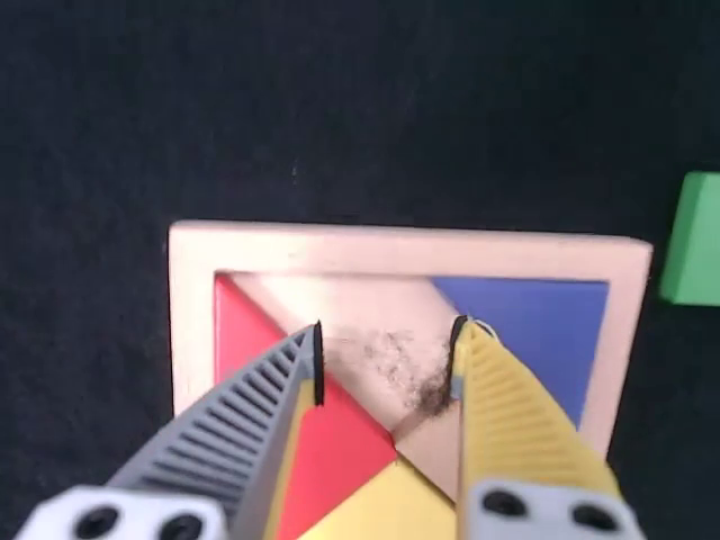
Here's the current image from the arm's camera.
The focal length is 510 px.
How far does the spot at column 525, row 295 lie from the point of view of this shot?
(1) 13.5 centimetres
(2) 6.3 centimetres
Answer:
1
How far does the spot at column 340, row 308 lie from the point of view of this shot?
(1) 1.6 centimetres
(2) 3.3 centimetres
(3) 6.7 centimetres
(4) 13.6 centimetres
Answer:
4
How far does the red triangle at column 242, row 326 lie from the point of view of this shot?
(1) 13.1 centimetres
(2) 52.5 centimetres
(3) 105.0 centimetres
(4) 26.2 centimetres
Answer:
1
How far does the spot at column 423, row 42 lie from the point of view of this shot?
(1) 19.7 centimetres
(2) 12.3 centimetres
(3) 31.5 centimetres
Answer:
2
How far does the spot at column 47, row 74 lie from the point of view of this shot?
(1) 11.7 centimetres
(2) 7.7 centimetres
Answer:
1
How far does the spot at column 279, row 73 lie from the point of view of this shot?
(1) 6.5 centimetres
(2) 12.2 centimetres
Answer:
2
